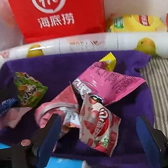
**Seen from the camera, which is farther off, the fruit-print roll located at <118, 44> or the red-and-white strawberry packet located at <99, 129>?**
the fruit-print roll

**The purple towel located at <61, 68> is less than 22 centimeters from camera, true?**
nope

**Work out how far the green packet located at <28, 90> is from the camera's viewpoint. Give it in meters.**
roughly 0.237 meters

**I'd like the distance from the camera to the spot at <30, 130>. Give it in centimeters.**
roughly 21.6 centimeters

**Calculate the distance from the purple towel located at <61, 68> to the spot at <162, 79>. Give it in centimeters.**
roughly 21.5 centimeters

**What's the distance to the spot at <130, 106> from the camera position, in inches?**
roughly 8.0 inches

